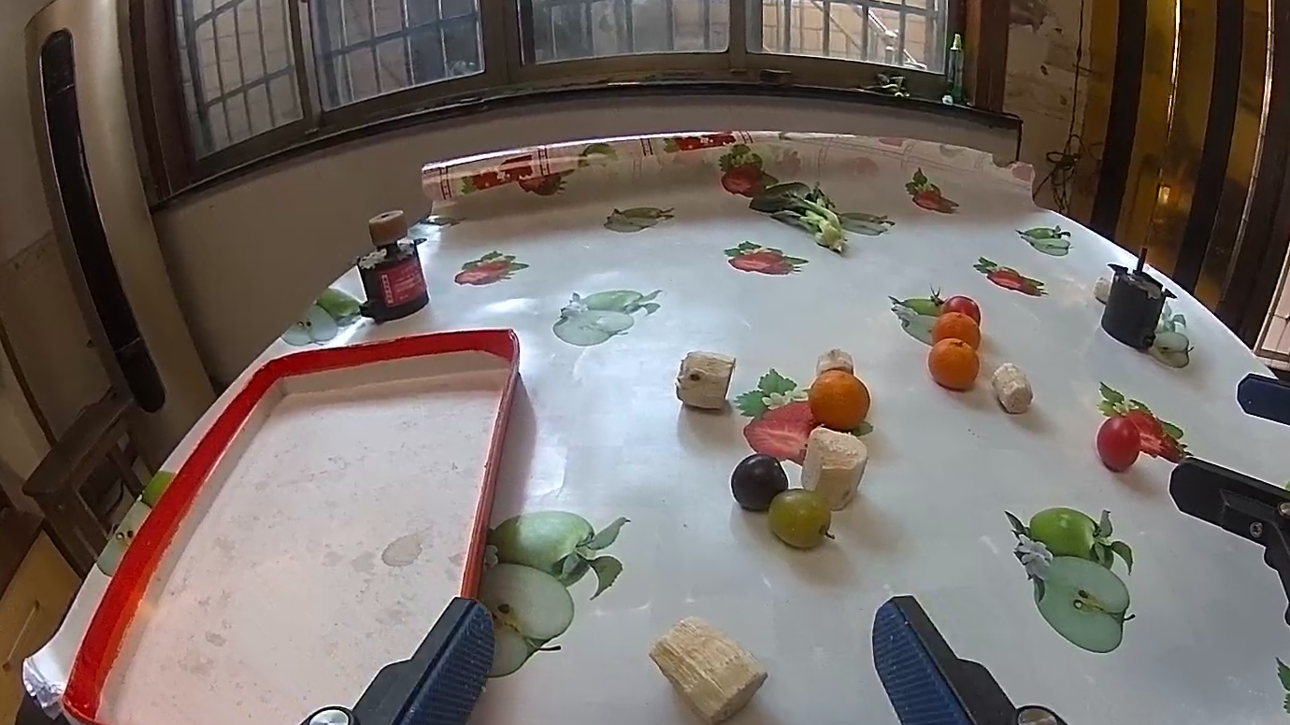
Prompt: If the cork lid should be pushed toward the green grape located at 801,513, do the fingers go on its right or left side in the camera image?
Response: Left.

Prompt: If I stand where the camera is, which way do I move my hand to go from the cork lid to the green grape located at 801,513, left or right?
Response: Right.

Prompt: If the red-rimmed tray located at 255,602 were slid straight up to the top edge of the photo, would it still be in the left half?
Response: Yes.

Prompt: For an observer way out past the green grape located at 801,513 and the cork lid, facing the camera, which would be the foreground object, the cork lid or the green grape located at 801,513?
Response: The cork lid.

